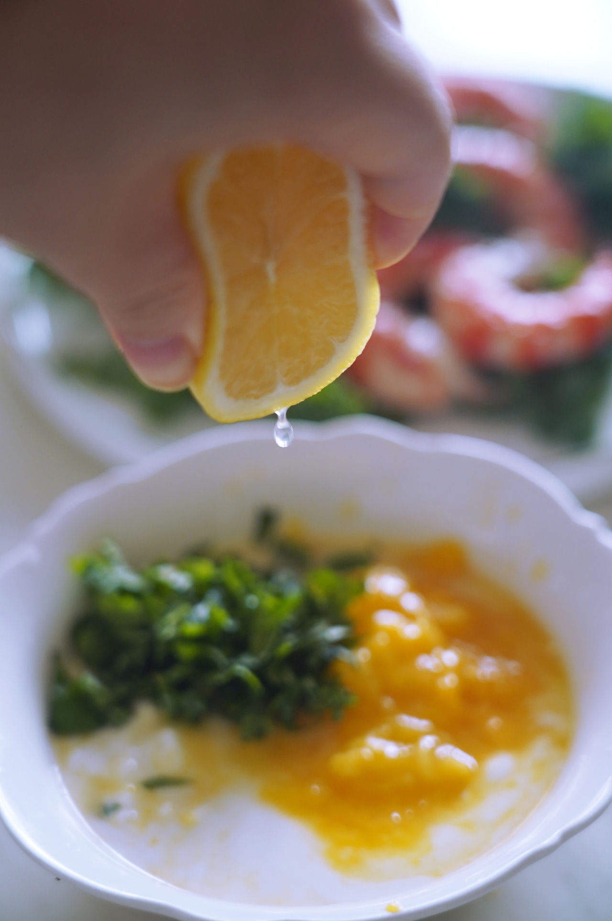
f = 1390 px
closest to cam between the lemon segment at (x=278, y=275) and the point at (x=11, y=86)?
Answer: the point at (x=11, y=86)
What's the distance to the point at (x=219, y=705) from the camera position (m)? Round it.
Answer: 0.36 meters
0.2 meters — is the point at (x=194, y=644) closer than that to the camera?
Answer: no
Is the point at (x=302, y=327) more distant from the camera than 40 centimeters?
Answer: no
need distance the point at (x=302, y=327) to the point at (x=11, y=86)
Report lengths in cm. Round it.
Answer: 8 centimeters
